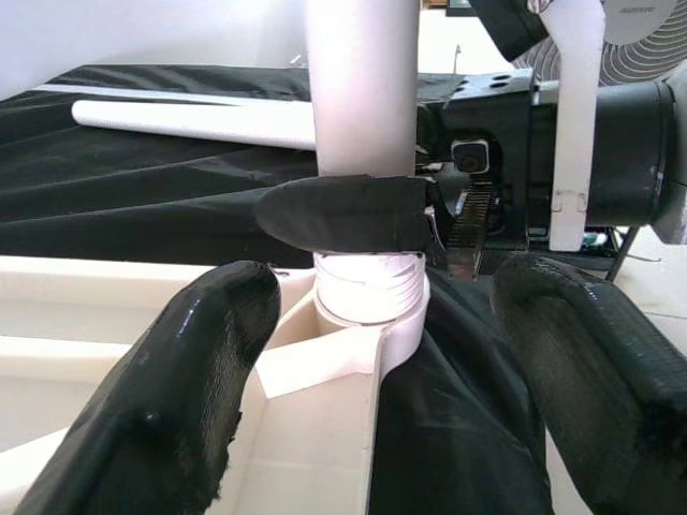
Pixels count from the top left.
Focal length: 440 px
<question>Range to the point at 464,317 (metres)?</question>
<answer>Roughly 0.224 metres.</answer>
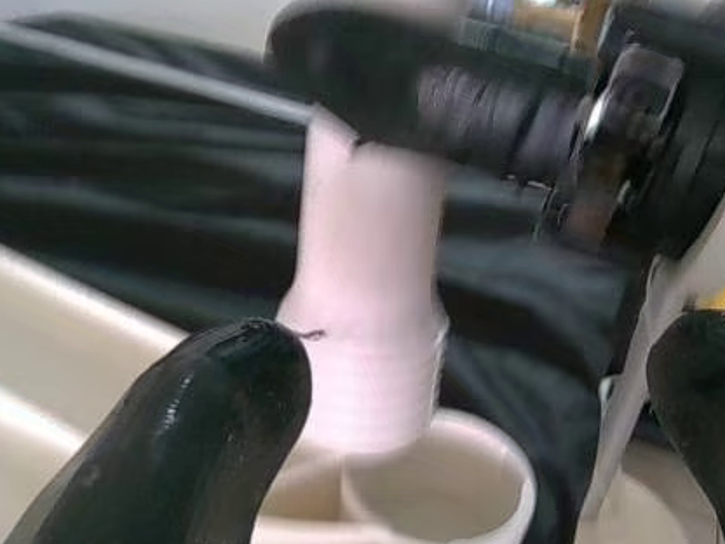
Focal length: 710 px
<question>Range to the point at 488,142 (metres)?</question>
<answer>Roughly 0.136 metres.</answer>
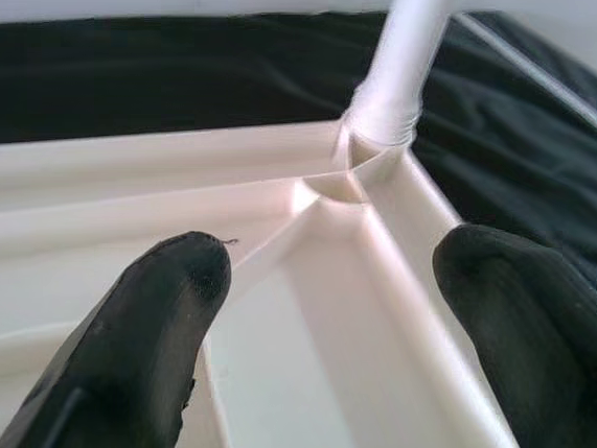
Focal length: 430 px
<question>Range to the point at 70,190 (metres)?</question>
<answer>Roughly 0.212 metres.</answer>
